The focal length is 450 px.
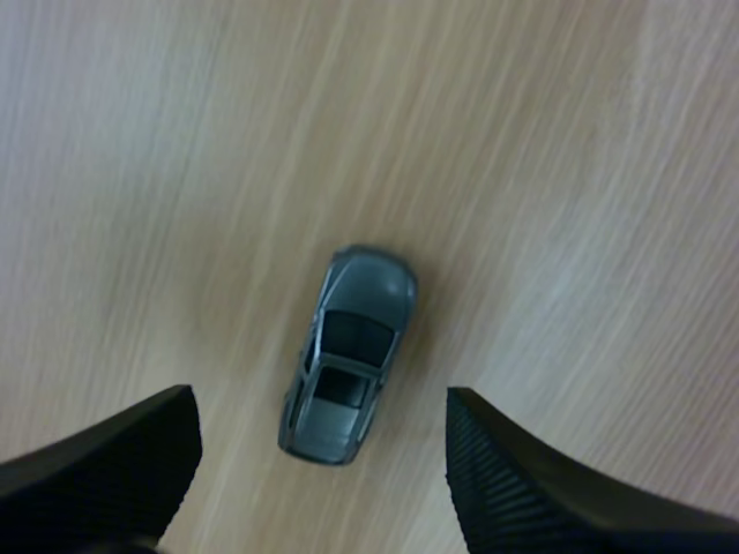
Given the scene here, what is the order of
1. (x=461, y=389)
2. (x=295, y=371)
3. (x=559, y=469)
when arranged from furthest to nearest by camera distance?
(x=295, y=371), (x=461, y=389), (x=559, y=469)

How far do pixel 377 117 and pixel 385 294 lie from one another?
4.9cm

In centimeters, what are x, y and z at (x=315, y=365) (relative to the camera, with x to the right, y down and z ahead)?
(-1.5, 2.3, 12.1)

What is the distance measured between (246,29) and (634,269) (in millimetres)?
128

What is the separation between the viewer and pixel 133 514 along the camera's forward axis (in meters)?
0.083

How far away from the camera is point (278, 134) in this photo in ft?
0.406

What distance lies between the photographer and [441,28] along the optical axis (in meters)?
0.116

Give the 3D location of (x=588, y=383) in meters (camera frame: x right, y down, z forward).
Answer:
(0.068, 0.032, 0.141)

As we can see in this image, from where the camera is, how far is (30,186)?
12.9 cm

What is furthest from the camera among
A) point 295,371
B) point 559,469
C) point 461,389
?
point 295,371

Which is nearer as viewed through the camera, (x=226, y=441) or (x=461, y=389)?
(x=461, y=389)

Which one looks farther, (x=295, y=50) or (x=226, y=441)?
(x=226, y=441)

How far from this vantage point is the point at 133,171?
0.127 meters

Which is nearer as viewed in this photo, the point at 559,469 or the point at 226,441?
the point at 559,469

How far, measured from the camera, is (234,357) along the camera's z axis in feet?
0.461

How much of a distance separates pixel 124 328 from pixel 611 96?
0.157m

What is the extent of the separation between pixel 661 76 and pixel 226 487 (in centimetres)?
18.2

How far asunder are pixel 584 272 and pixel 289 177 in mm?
91

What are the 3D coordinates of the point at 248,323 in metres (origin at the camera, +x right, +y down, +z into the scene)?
(-0.038, 0.013, 0.138)

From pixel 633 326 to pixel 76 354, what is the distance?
6.87 inches

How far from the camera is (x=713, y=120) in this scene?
120mm

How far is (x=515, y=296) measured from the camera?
0.134 meters

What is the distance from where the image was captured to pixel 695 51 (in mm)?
116
